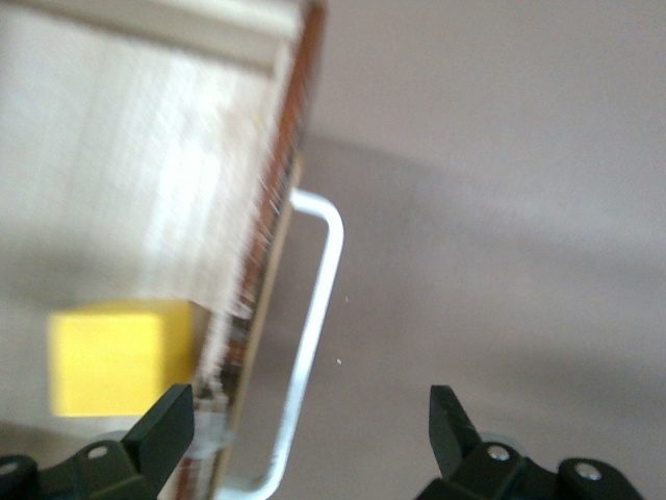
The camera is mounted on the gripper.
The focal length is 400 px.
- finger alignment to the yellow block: 3.8 in to the left, 0.4 in up
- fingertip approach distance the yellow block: 1.3 in
